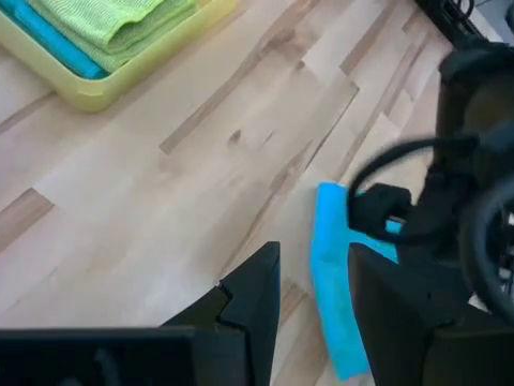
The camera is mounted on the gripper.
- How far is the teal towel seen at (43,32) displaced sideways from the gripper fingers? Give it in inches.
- Something like 7.8 inches to the left.
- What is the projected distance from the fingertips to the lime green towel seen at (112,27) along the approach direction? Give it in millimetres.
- Around 205 millimetres forward.
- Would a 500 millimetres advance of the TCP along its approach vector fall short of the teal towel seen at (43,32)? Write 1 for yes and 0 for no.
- 0
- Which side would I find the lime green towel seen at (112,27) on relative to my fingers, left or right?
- Left, as far as I can tell.
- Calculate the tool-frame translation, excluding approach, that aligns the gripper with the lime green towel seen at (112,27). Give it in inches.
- The gripper should go 5.8 inches to the left and 3.5 inches up.
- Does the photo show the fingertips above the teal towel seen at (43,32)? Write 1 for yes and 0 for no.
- 0.
